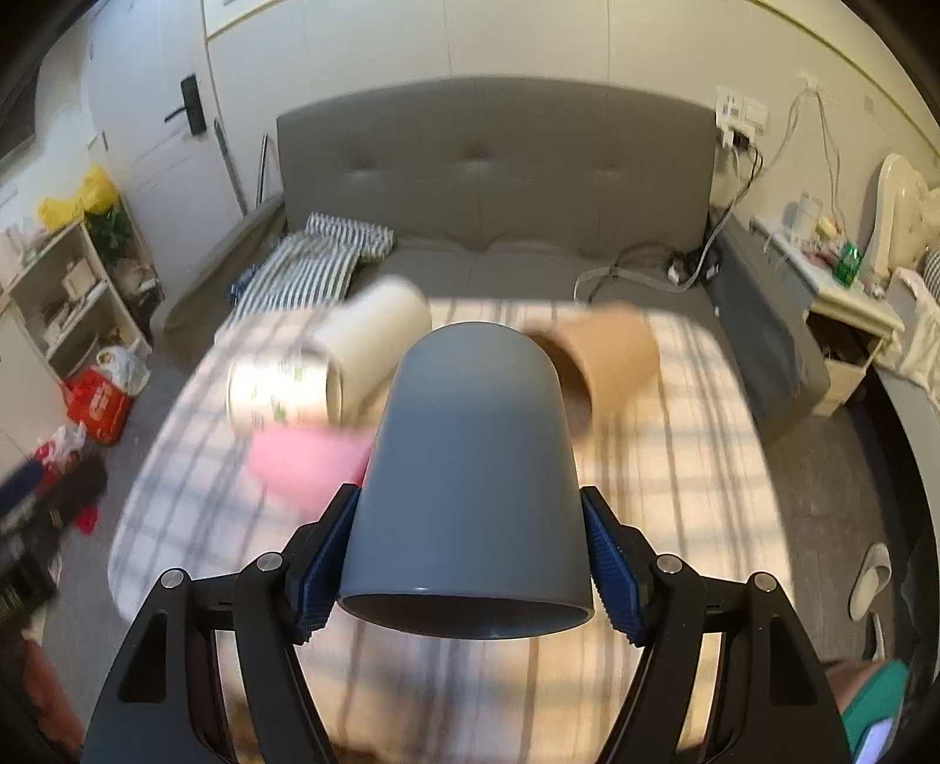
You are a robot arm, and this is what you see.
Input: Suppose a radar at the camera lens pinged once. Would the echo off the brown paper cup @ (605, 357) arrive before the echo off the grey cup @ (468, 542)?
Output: No
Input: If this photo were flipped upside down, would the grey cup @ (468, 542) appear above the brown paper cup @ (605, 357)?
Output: Yes
